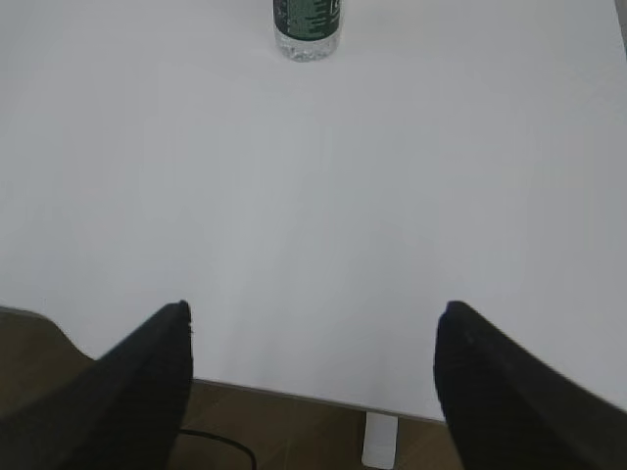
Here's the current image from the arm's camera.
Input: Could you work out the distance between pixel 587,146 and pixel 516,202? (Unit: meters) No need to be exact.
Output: 0.09 m
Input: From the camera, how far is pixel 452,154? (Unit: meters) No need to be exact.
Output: 0.40 m
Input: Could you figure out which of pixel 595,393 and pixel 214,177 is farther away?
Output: pixel 214,177
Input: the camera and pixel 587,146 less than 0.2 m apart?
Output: no
